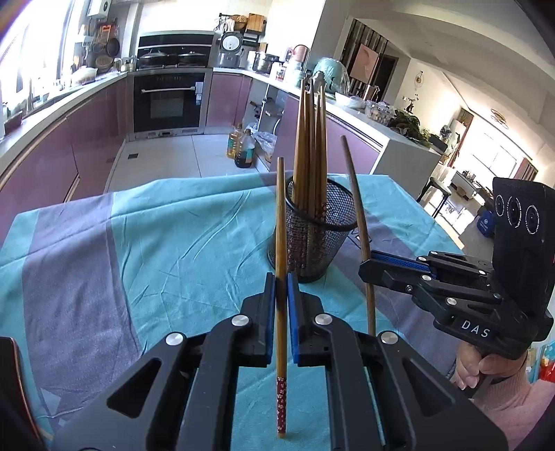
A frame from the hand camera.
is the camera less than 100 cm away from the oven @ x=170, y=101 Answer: nope
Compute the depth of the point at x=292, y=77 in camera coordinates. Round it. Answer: 134 cm
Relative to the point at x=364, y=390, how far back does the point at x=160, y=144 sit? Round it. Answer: 179 cm
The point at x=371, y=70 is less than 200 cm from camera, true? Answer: nope
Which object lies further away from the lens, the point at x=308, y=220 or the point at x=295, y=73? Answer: the point at x=295, y=73
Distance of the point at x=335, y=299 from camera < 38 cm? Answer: yep
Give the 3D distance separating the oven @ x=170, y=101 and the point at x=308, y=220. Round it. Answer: 230 cm
